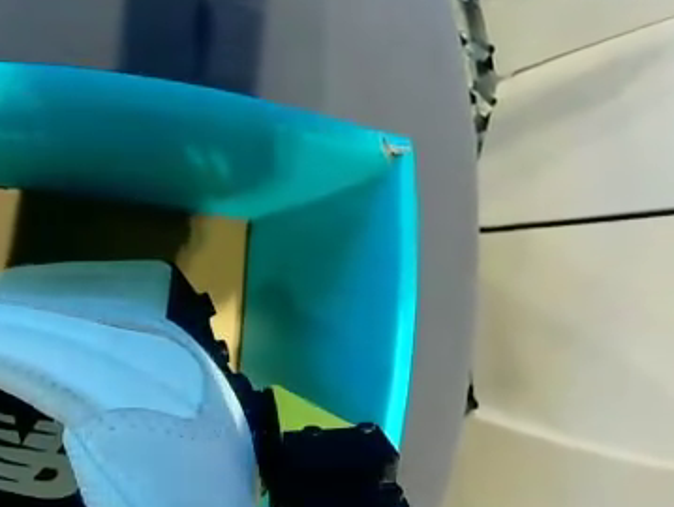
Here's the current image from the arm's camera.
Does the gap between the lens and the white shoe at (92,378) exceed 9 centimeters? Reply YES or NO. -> NO
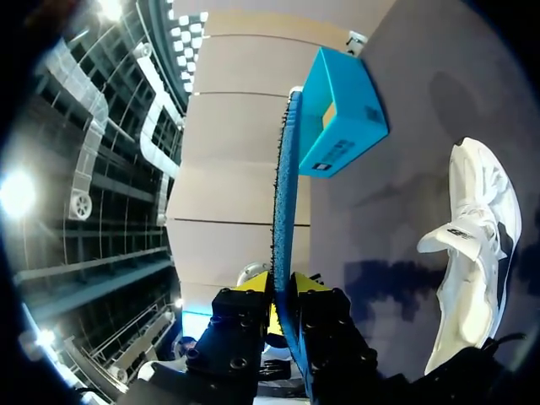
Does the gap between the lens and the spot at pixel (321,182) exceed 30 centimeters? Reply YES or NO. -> YES
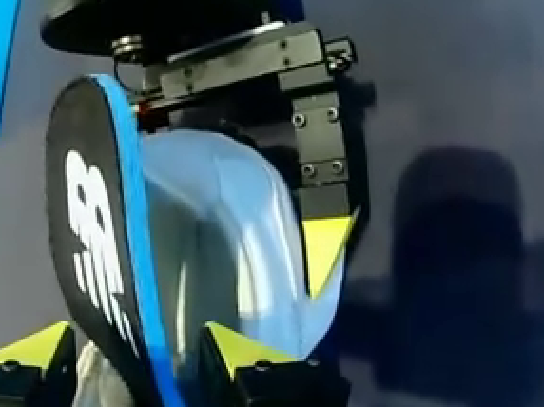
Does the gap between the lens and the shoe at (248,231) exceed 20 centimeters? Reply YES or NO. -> NO
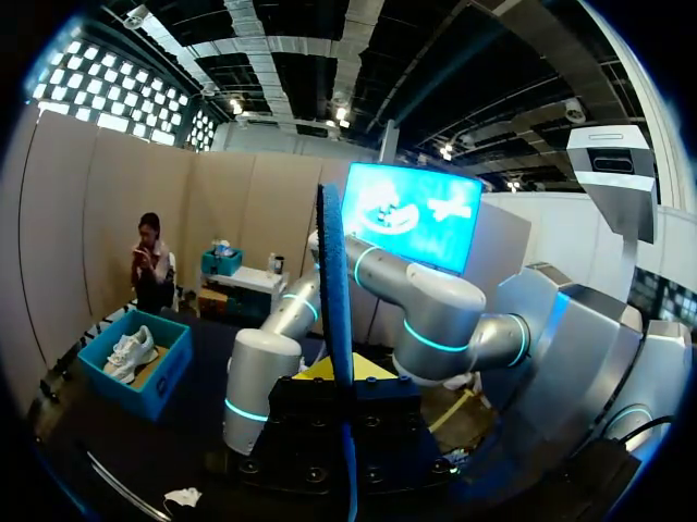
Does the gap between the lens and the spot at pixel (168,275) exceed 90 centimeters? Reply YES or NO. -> YES
